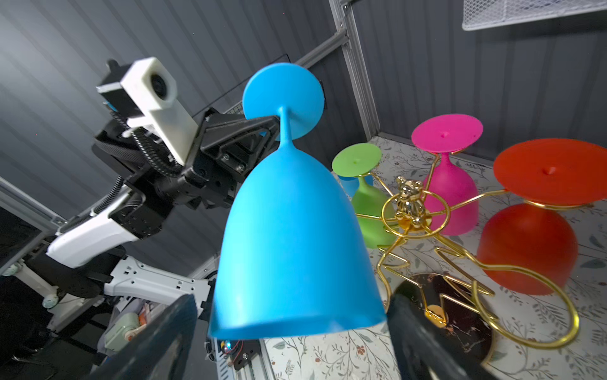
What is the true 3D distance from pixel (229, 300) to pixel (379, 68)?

834 mm

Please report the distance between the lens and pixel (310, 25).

680 mm

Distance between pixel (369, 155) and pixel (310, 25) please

566 mm

